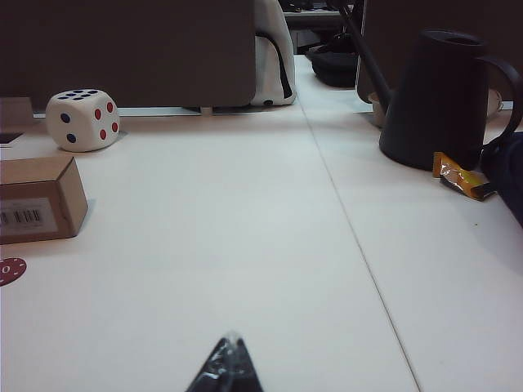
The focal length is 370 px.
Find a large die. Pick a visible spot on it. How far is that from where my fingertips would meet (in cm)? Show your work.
Where the fingertips would meet: pixel (231, 339), depth ≈ 9.6 cm
Large die: pixel (82, 119), depth ≈ 56.4 cm
Forward = object depth - fingertip depth = 56.4 - 9.6 = 46.8 cm
Right of the fingertips ≈ -26.9 cm
Down from the fingertips ≈ -15.1 cm
Straight-line distance = √(forward² + right² + down²) = √(46.8² + (-26.9)² + (-15.1)²) = 56.1 cm
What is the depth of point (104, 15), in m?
0.654
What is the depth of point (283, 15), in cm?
73.1
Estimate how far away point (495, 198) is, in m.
0.458
